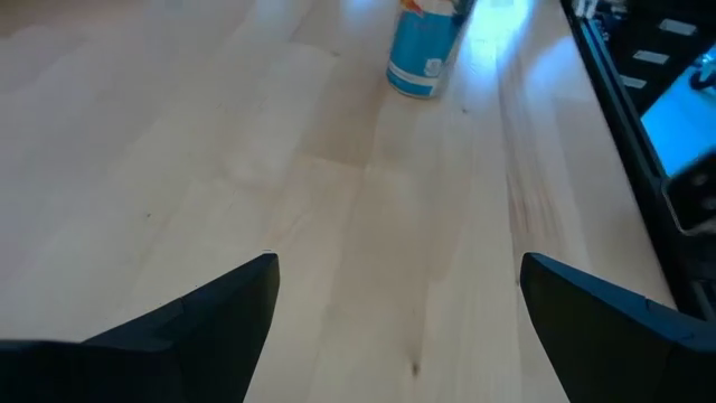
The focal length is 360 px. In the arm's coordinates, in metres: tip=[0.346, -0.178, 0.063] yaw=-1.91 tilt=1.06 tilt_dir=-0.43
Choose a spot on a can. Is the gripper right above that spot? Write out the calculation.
Can: at (431, 18)
Where the gripper would land: (357, 348)
Gap right in the picture ≈ 0.037 m
Gap up in the picture ≈ 0.196 m
Picture right, in the arm's axes = (cos(yaw), sin(yaw)) = (cos(-1.91), sin(-1.91)) = (-0.333, -0.943)
Picture up, in the arm's axes = (-sin(yaw), cos(yaw)) = (0.943, -0.333)
Move = gap right × picture right + gap up × picture up = 0.037 × (-0.333, -0.943) + 0.196 × (0.943, -0.333) = (0.173, -0.100) m
Goal = tip + move = (0.346, -0.178) + (0.173, -0.100) = (0.519, -0.278) m
Length of the move = √(0.173² + (-0.100)²) = 0.200 m
Lined up (within 0.02 m)? 0.200 ≥ 0.02, so no
